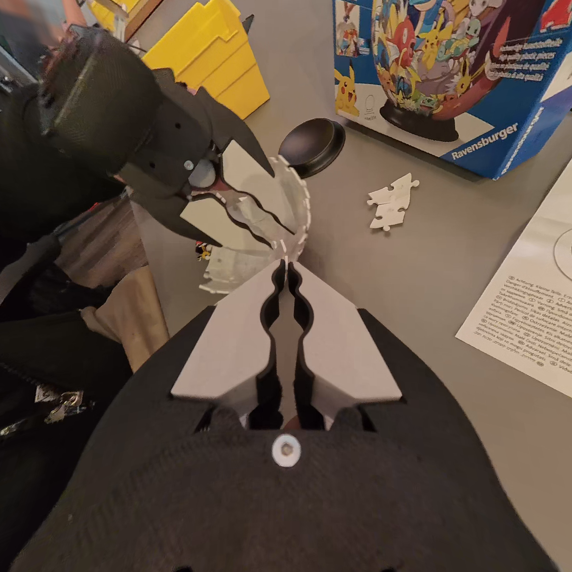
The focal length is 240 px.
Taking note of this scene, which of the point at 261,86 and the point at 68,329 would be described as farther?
the point at 261,86

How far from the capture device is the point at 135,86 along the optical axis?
8.5 centimetres

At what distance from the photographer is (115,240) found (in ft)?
6.495

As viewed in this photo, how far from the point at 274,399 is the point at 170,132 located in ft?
0.697

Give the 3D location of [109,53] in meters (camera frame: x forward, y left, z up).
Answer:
(0.077, 0.057, 0.075)

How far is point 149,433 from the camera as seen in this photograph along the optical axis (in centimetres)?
5.6

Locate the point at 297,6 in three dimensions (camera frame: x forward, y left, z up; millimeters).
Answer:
(473, -22, 552)

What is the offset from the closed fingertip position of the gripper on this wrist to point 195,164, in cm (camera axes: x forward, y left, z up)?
(1.5, 6.4, 7.0)

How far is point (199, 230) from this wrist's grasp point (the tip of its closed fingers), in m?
0.084

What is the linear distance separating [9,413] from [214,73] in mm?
437

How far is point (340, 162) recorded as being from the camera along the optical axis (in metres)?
0.271

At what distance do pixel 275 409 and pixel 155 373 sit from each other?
156 millimetres

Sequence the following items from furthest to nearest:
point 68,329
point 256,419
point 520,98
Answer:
point 68,329 → point 256,419 → point 520,98

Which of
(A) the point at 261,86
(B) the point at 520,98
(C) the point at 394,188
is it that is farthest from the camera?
(A) the point at 261,86

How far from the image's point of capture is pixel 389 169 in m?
0.238

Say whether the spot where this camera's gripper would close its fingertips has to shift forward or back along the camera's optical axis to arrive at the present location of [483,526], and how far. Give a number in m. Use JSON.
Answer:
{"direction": "back", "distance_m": 0.112}

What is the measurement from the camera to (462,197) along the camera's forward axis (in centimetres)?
19.7

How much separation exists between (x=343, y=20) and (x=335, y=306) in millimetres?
271

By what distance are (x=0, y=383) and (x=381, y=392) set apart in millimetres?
287

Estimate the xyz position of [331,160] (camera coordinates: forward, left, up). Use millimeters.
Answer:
(275, -52, 144)

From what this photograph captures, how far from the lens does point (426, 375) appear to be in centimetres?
7.0

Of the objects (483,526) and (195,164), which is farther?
(195,164)

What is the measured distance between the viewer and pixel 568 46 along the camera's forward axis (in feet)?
0.387

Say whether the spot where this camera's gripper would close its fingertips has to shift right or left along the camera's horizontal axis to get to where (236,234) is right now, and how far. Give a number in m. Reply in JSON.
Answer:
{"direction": "left", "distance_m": 0.042}

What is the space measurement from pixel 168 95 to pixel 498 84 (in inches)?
7.98

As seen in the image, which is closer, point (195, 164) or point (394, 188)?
point (195, 164)

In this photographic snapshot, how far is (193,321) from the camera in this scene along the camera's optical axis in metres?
0.088
